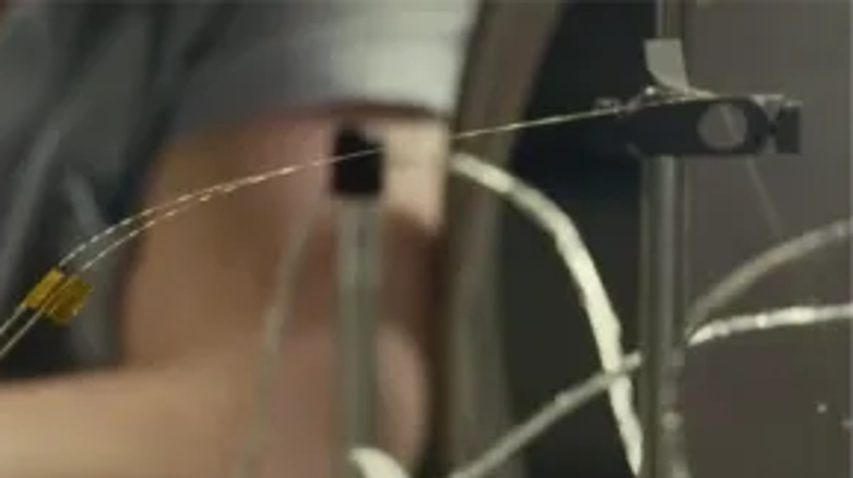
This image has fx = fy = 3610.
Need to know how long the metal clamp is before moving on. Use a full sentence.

The span of the metal clamp along its longest direction is 0.06 m.

